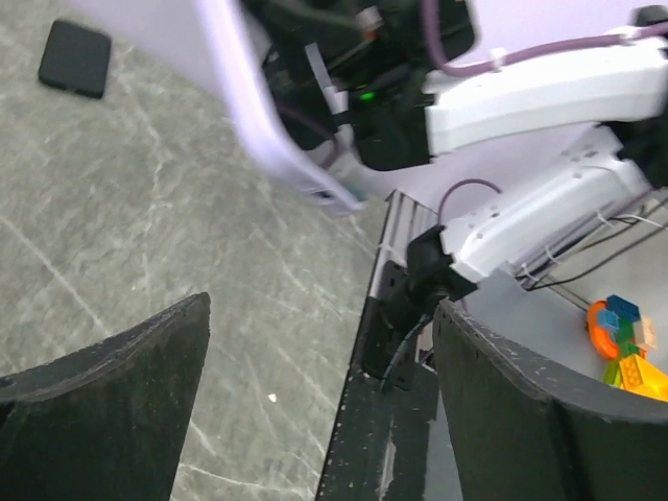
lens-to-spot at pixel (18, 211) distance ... 45.4 centimeters
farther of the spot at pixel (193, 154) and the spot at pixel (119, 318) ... the spot at pixel (193, 154)
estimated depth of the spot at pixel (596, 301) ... 91.6 centimeters
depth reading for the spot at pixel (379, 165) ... 36.4 centimeters
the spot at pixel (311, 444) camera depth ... 45.3 centimeters
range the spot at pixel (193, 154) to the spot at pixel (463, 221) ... 37.7 centimeters
